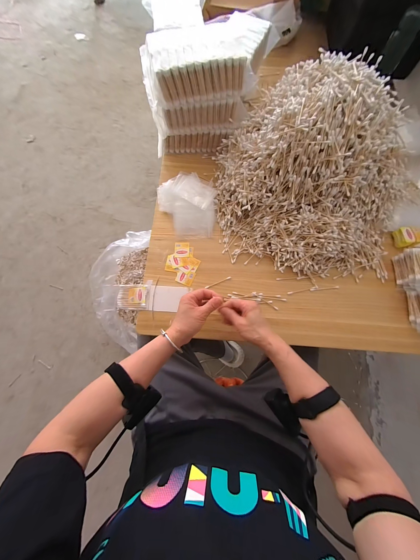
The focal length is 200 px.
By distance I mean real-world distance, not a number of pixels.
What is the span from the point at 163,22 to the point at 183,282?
0.565 meters

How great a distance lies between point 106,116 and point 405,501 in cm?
193.9

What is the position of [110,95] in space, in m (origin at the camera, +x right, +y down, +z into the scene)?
(-0.650, -1.205, 1.331)

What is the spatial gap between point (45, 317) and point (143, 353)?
101.9 centimetres

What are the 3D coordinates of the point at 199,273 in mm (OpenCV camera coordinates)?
(-27, -15, 512)

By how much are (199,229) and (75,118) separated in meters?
1.519

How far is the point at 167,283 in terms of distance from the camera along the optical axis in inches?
20.01

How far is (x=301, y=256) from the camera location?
18.34 inches

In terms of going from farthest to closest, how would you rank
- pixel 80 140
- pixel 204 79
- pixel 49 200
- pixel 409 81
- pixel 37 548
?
pixel 80 140
pixel 49 200
pixel 409 81
pixel 204 79
pixel 37 548

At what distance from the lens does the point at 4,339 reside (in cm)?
105.9

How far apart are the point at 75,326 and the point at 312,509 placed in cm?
107.1

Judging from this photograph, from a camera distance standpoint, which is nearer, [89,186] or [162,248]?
[162,248]

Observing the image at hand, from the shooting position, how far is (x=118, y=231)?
111.3 centimetres

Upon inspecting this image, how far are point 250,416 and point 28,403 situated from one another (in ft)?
3.715

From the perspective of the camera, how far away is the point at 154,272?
1.689 ft

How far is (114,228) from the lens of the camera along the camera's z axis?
1.120 metres

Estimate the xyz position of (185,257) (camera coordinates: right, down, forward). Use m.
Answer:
(-0.064, -0.058, 0.522)

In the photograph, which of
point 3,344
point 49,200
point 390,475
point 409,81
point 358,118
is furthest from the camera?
point 49,200

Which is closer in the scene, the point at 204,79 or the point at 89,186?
the point at 204,79

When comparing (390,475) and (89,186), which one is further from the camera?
(89,186)

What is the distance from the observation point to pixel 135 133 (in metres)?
1.275

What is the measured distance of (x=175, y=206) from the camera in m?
0.531

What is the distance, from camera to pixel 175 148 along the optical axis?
601 millimetres
